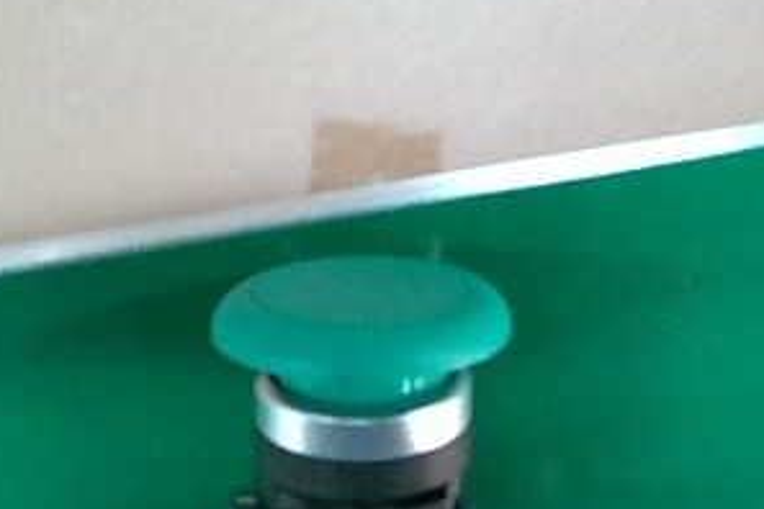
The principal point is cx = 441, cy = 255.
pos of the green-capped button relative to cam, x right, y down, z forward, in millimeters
-10, 10, 126
